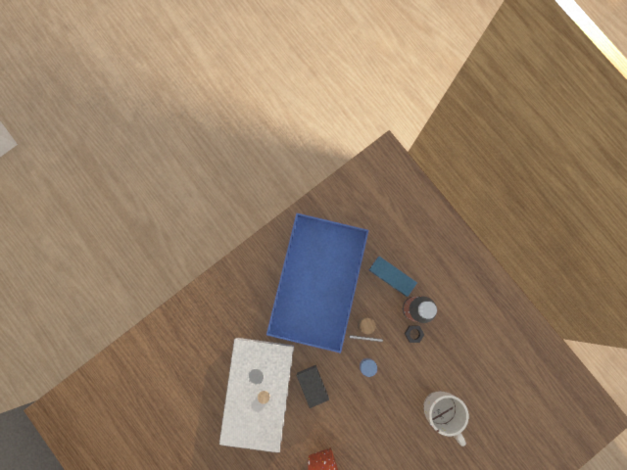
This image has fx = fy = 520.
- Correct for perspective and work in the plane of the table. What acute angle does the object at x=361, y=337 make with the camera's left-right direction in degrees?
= 7
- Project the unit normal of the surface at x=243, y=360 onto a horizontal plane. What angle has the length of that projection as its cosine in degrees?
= 90
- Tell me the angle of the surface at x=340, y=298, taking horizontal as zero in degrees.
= 0
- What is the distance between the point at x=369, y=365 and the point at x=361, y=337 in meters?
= 0.058
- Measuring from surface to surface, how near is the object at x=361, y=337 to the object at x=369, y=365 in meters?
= 0.034
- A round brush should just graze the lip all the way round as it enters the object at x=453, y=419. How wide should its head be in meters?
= 0.062
